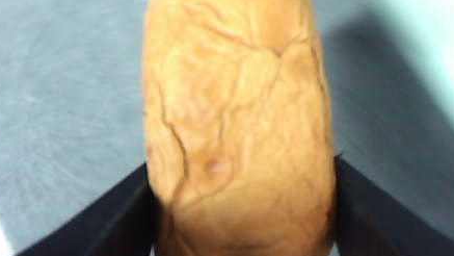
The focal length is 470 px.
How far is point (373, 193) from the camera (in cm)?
10.0
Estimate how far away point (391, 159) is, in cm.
21.0
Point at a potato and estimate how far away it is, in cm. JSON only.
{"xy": [237, 105], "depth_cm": 9.9}
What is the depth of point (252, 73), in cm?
10.1
